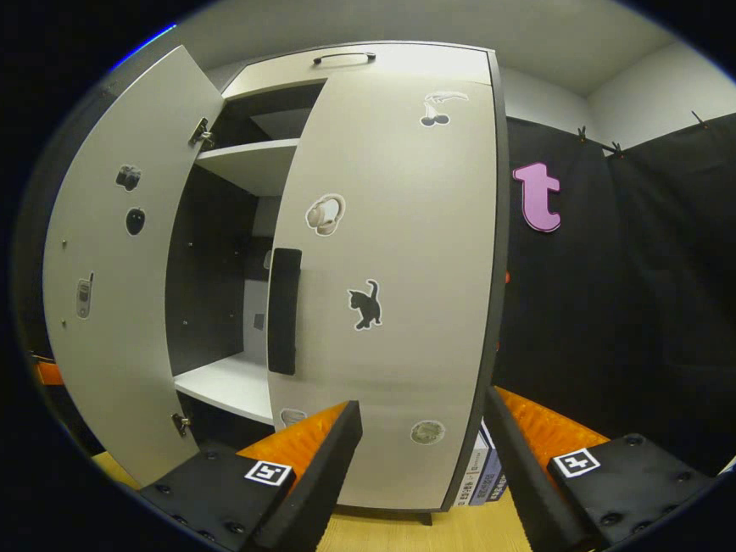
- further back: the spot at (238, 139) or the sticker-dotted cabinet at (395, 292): the spot at (238, 139)
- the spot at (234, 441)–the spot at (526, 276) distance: 105.6 centimetres
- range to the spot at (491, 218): 28.8 centimetres
